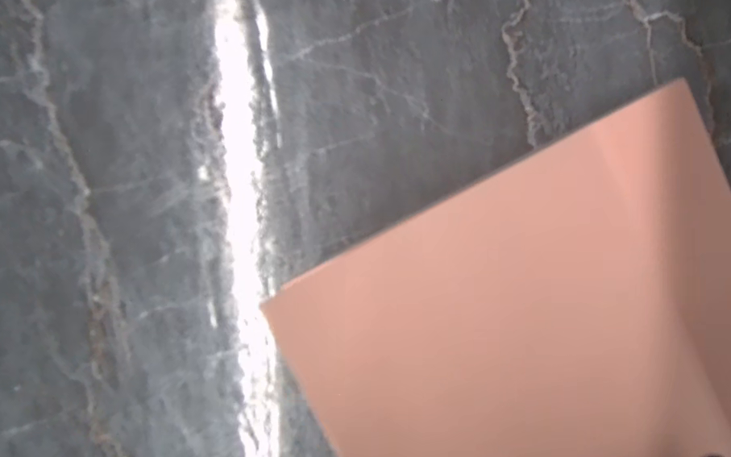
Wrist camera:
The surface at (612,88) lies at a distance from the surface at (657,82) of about 0.4 in.
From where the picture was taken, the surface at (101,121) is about 4.6 in away.
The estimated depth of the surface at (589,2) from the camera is 3.7 in.
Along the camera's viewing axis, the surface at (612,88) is 3.8 in out.
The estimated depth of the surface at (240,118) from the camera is 4.4 in.
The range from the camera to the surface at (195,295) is 4.7 in.
